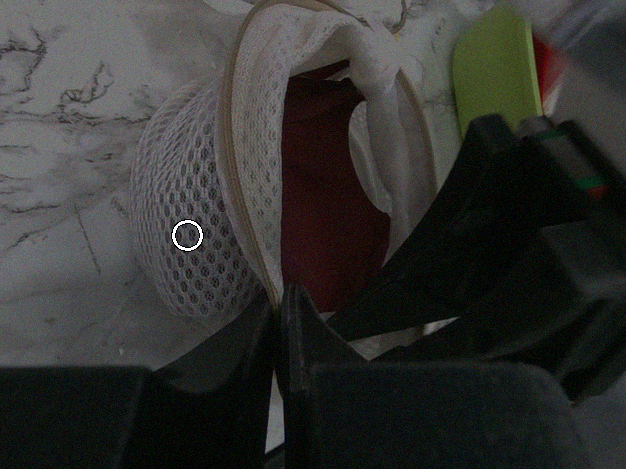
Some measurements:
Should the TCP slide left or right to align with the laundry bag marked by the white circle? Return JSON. {"estimate": "left"}
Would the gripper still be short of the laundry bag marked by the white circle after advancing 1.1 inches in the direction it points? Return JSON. {"estimate": false}
